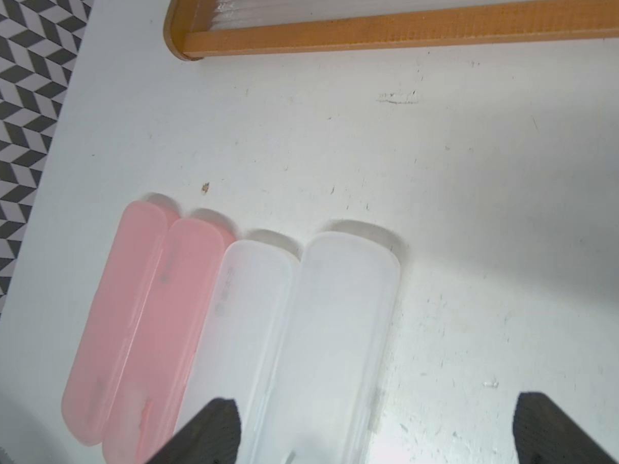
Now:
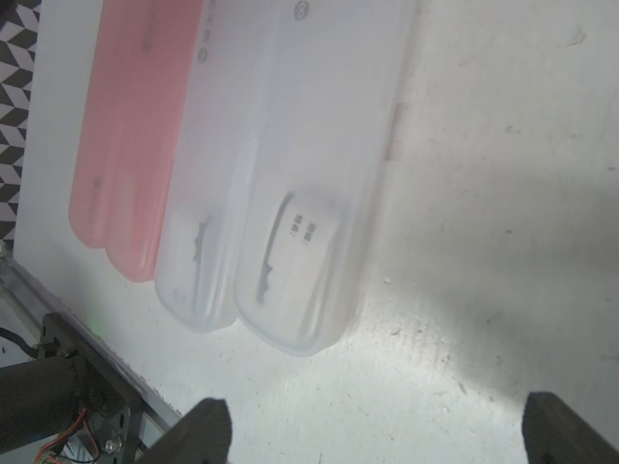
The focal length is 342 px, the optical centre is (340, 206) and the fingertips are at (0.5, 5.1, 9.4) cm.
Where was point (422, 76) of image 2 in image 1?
[395, 373]
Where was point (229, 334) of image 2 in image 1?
out of view
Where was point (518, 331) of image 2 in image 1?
out of view
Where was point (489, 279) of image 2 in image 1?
out of view
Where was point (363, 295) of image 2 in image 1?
out of view
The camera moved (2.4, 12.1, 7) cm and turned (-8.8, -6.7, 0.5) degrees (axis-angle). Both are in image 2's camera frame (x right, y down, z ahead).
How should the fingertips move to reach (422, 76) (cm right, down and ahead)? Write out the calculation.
In image 1: (395, 373)
Lens distortion: small, but non-square pixels can throw off triangulation
Estimated depth ≈ 15.6 cm
Right of the camera ≈ 3.7 cm
Down from the camera ≈ -5.6 cm
Offset = (right, down, depth) - fingertips = (3.7, -5.6, 15.6) - (0.5, 5.1, 9.4) = (3.2, -10.7, 6.2) cm
Between the fingers? no
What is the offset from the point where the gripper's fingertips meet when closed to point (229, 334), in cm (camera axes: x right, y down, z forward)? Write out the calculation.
In image 1: out of view, so can't triangulate
Estimated depth ≈ 21.4 cm
Right of the camera ≈ -7.0 cm
Down from the camera ≈ 7.5 cm
Offset = (right, down, depth) - fingertips = (-7.0, 7.5, 21.4) - (0.5, 5.1, 9.4) = (-7.5, 2.4, 12.0) cm
Between the fingers? no
